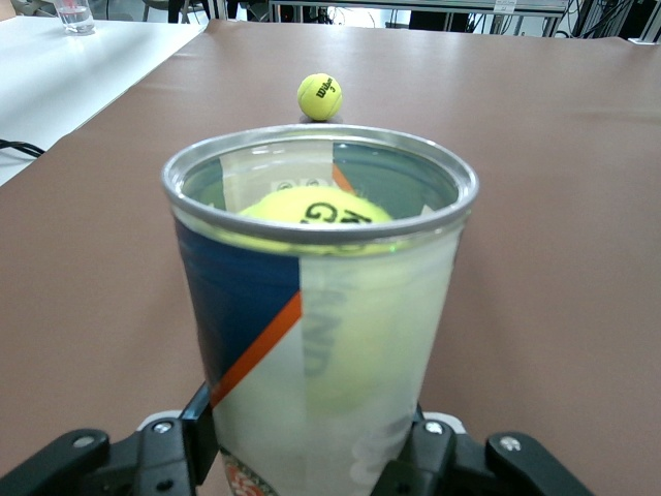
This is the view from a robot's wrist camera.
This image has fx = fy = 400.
How far from point (39, 213) is point (309, 295) in millimetres? Tell me briefly.
Answer: Straight-line distance, point (309, 295) to point (39, 213): 474 millimeters.
Tell me how far into the scene point (33, 276) sits, measured from the camera. (Unit: millimetres) Use a full sentence.
Answer: Point (33, 276) appears at a camera distance of 360 millimeters.
how far is it point (100, 69) to point (431, 195)
(Unit: millimetres) Use a full sentence.
Answer: The vector from point (100, 69) to point (431, 195) has a length of 932 millimeters.
Report the depth value at point (431, 195). (Unit: millimetres) Use a full sentence.
Answer: Measured from the camera, point (431, 195) is 117 millimeters away.
Which is the more distant of point (309, 295) and point (39, 213)? Use a full sentence.
Answer: For point (309, 295) versus point (39, 213), the deeper object is point (39, 213).
Of the two, point (87, 478) and point (42, 33), which is closest to the camera? Use a full sentence.
Answer: In this photo, of point (87, 478) and point (42, 33), the one closer to the camera is point (87, 478).
Report the point-to-point distance between point (42, 33) and point (33, 276). (Unit: millimetres) Use a full sentence.
Answer: Point (33, 276) lies at a distance from point (42, 33) of about 1003 millimeters.
